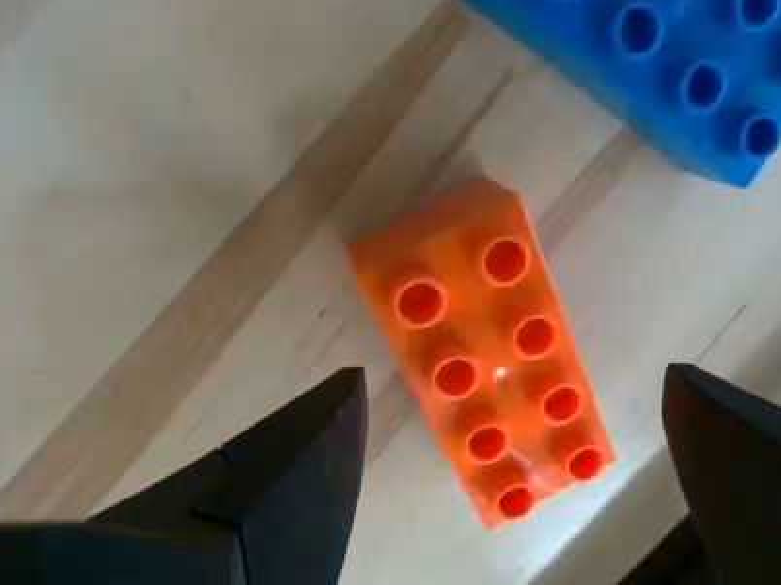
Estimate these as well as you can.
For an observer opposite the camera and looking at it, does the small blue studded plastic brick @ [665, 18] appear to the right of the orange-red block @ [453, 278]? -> no
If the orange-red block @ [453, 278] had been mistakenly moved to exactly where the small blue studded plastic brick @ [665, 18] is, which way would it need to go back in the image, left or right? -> left
